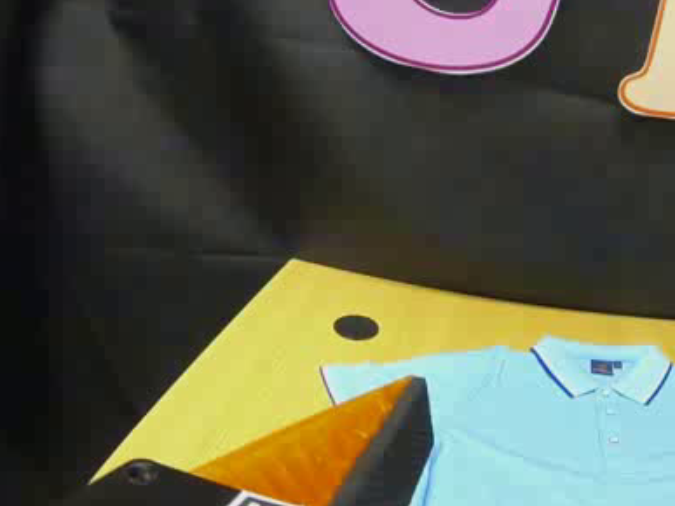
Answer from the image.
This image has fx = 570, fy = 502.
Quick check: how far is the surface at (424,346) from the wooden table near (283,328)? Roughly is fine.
It comes to 6 in.
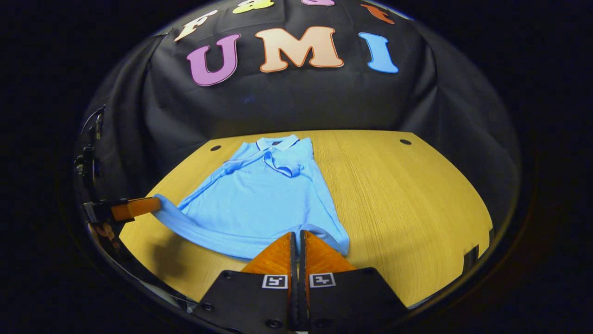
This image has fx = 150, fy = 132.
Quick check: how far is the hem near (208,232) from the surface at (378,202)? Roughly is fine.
It comes to 13 in.
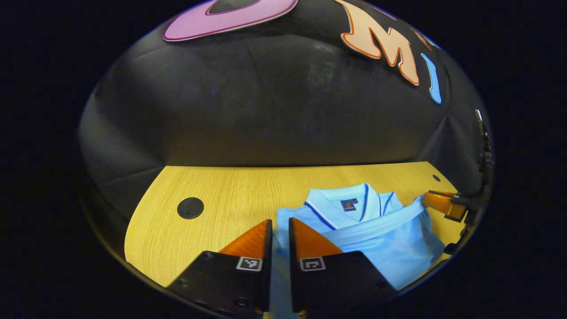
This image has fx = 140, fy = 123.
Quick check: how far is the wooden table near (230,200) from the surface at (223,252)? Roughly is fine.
It comes to 6 in.
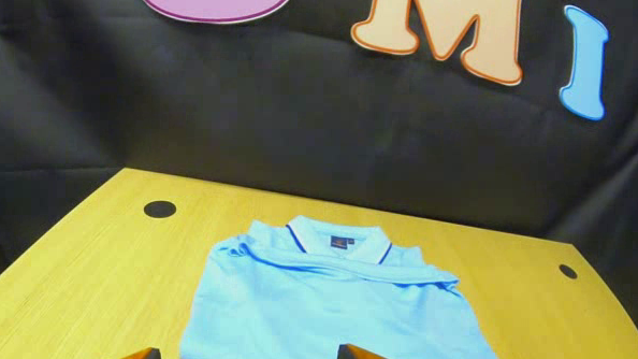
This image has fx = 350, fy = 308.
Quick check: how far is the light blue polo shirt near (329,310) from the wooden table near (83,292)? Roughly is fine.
It comes to 11 in.
